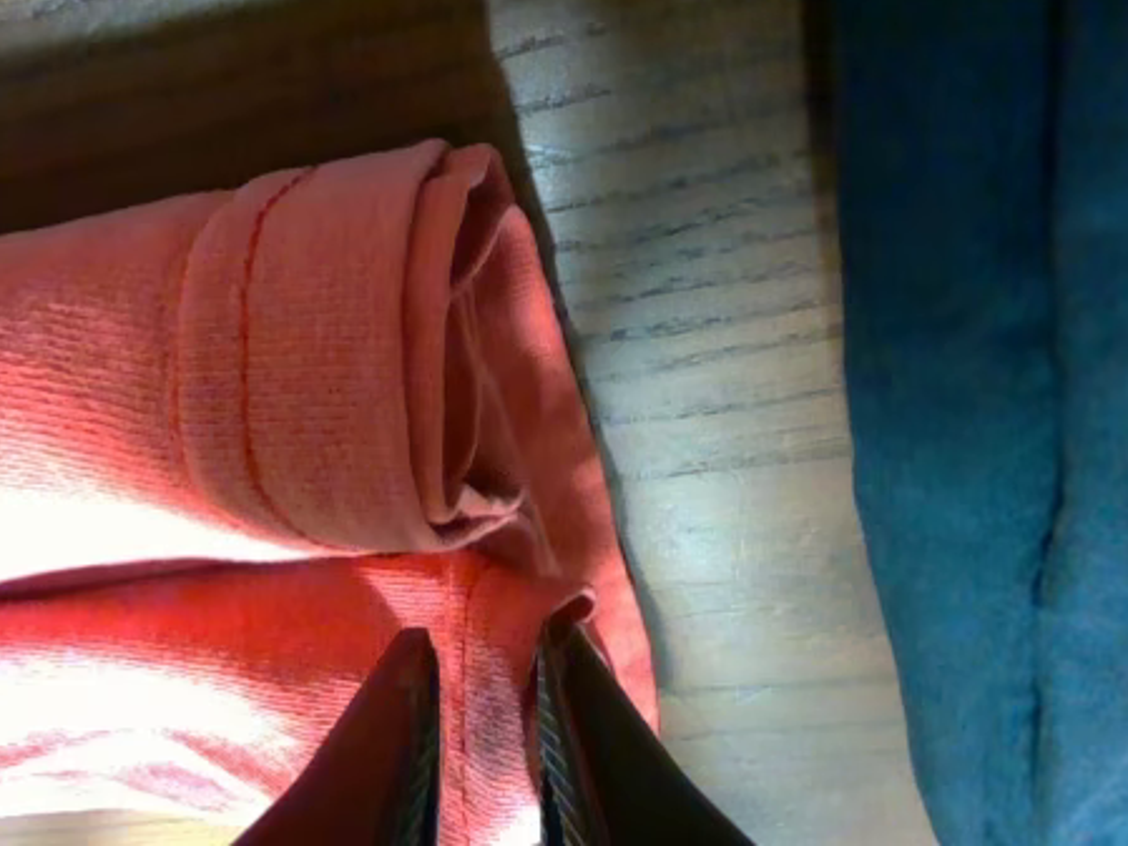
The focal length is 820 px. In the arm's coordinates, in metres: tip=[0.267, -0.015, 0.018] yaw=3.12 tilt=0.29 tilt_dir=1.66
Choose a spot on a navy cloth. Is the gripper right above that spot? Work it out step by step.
Navy cloth: at (1068, 71)
Spot straight below the gripper: (480, 689)
Gap right in the picture ≈ 0.036 m
Gap up in the picture ≈ 0.071 m
Picture right, in the arm's axes = (cos(yaw), sin(yaw)) = (cos(3.12), sin(3.12)) = (-1.000, 0.022)
Picture up, in the arm's axes = (-sin(yaw), cos(yaw)) = (-0.022, -1.000)
Move = gap right × picture right + gap up × picture up = 0.036 × (-1.000, 0.022) + 0.071 × (-0.022, -1.000) = (-0.038, -0.070) m
New position = tip + move = (0.267, -0.015) + (-0.038, -0.070) = (0.229, -0.085) m
Distance to move = √((-0.038)² + (-0.070)²) = 0.080 m
Lined up (within 0.02 m)? 0.080 ≥ 0.02, so no
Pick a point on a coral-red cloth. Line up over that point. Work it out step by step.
Coral-red cloth: at (129, 453)
Spot straight below the gripper: (480, 689)
Gap right in the picture ≈ -0.027 m
Gap up in the picture ≈ 0.044 m
Picture right, in the arm's axes = (cos(yaw), sin(yaw)) = (cos(3.12), sin(3.12)) = (-1.000, 0.022)
Picture up, in the arm's axes = (-sin(yaw), cos(yaw)) = (-0.022, -1.000)
Move = gap right × picture right + gap up × picture up = -0.027 × (-1.000, 0.022) + 0.044 × (-0.022, -1.000) = (0.026, -0.045) m
New position = tip + move = (0.267, -0.015) + (0.026, -0.045) = (0.293, -0.060) m
Distance to move = √(0.026² + (-0.045)²) = 0.052 m
Already lined up (within 0.02 m)? 0.052 ≥ 0.02, so no
